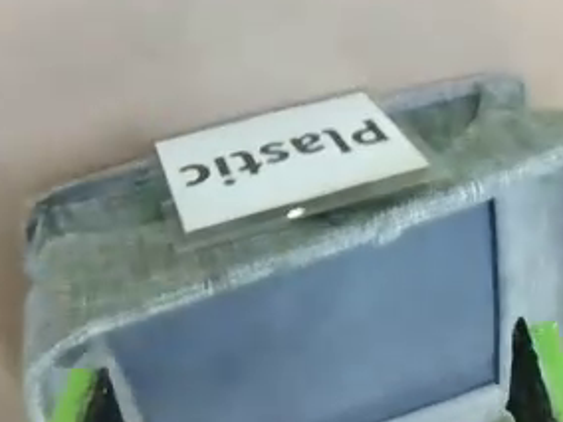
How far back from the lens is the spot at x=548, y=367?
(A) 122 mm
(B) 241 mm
A
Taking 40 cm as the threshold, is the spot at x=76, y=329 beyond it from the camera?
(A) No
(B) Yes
A
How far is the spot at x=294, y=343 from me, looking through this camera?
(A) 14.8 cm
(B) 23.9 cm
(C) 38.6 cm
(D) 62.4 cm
C
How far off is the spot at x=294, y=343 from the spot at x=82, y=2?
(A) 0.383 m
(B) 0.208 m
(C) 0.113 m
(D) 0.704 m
B
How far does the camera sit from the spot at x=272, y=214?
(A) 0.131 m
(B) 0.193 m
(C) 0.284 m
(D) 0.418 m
C
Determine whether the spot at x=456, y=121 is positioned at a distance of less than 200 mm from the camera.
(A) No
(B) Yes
A
